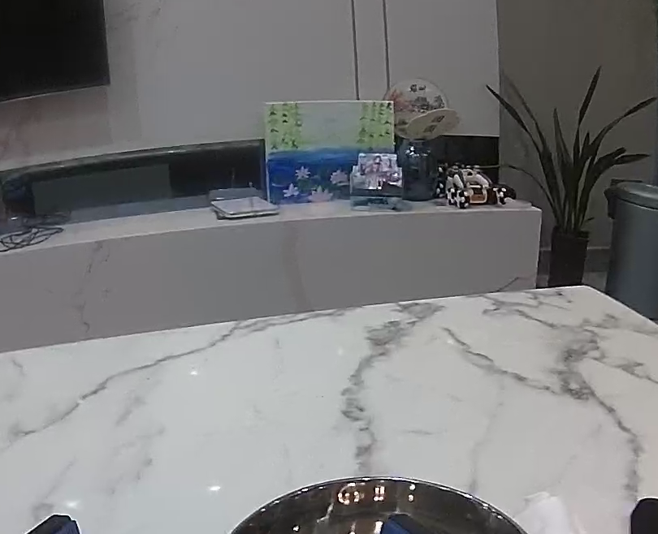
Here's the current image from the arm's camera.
Is the spot at pixel (569, 43) less than 100 inches out from the lens?

yes

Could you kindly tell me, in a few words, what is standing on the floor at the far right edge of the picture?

A grey bin with a lid

How much more depth does the spot at pixel (54, 192) have than the spot at pixel (468, 384), in inches? Roughly is fine. Leave out the unit.

43

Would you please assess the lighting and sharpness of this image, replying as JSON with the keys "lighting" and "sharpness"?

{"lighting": "indoor and somewhat dim, with small bright reflections on glossy surfaces", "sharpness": "slightly soft, but the main objects are recognisable"}

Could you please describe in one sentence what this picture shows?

A glossy white marble-patterned table with a shiny metal bowl at its near edge stands in front of a low cabinet holding a colourful painting and small ornaments, with a potted plant and a grey bin to the right.

Which lies at the greater depth: the white marble table @ (221, 410) or the spot at pixel (544, 137)?

spot at pixel (544, 137)

